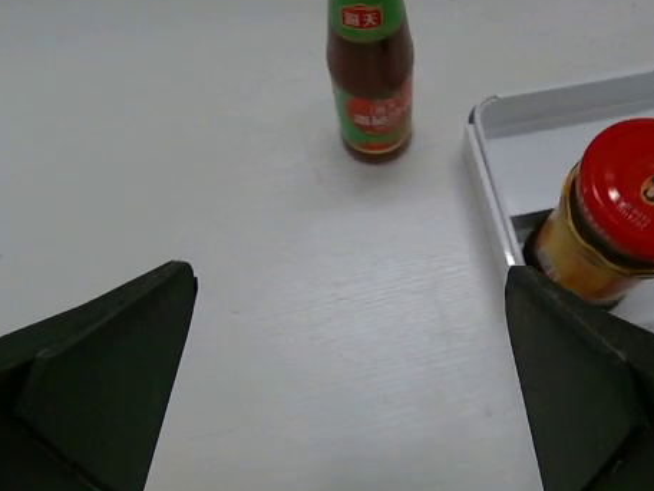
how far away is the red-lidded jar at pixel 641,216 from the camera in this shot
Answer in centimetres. About 22 centimetres
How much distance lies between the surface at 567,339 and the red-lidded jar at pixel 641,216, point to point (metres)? About 0.15 metres
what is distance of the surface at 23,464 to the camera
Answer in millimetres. About 85 millimetres
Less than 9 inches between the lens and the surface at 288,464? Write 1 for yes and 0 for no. 0
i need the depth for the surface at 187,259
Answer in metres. About 0.40 metres
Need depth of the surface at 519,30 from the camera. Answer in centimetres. About 43 centimetres
